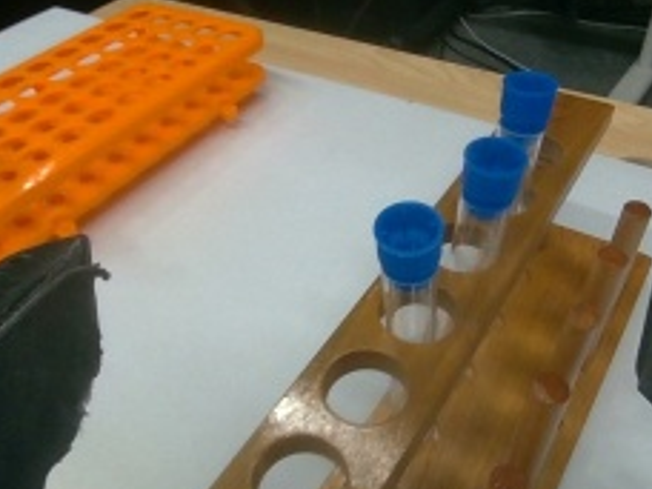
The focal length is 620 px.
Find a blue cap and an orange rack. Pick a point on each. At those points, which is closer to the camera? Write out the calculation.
Blue cap: pixel (410, 227), depth: about 15.0 cm
Orange rack: pixel (58, 130), depth: about 34.5 cm
Compare the depths: 15.0 < 34.5
Closer: blue cap
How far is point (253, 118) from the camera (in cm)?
42.5
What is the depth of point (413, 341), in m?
0.170
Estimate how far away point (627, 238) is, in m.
0.223
